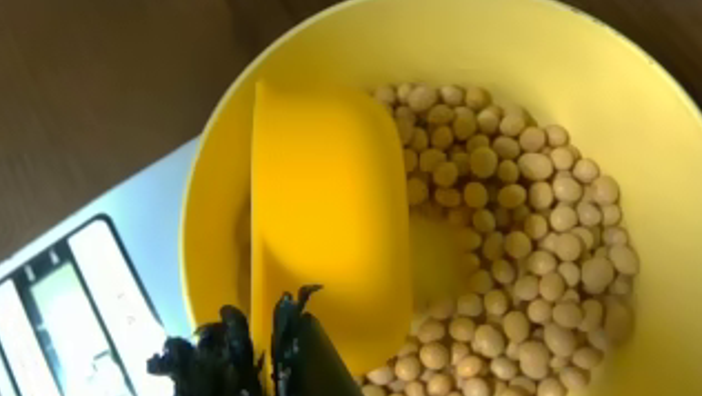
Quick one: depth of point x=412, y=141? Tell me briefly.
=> Point x=412, y=141 sits about 20.2cm away.
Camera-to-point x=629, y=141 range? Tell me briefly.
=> Maybe 17.8cm.
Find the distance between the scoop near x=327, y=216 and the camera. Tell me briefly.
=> I'd estimate 13.2cm.
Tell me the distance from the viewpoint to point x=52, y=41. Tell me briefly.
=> About 27.2cm.
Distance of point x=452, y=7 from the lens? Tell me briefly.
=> Estimated at 17.9cm.
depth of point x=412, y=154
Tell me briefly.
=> Depth: 20.0cm.
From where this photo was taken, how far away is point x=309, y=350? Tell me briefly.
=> It's roughly 8.1cm from the lens.
